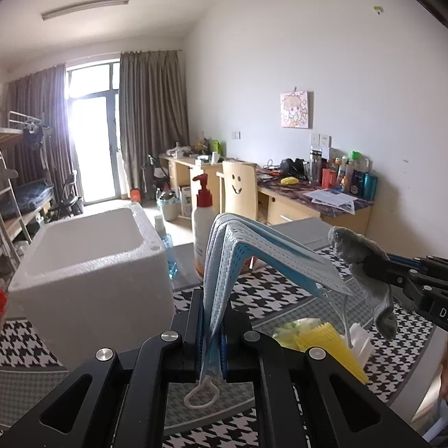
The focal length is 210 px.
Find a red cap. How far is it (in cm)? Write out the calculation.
Location: (204, 196)
Opposite edges: (200, 174), (205, 207)
Size in the image = sqrt((205 - 200)^2 + (207 - 174)^2) = 33 px
Physical size ≈ 5.3 cm
Distance = focal length * physical size / size in the image = 210 * 5.3 / 33 = 33.7 cm
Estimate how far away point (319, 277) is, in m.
0.082
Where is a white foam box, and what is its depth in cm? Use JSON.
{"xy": [91, 285], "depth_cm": 16.7}
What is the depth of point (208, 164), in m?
1.800
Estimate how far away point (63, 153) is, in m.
2.632
